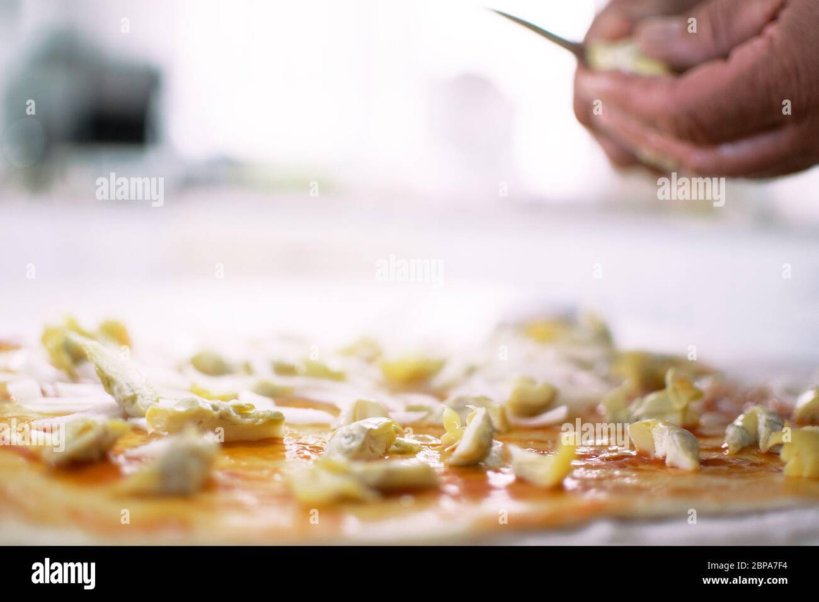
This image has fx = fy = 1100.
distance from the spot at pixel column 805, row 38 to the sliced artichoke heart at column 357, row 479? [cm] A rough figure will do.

24 cm

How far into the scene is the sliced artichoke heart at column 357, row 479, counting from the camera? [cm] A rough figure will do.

32 cm

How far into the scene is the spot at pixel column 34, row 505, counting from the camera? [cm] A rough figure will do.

31 cm

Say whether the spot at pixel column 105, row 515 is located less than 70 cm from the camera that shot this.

yes

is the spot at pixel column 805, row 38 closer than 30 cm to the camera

no

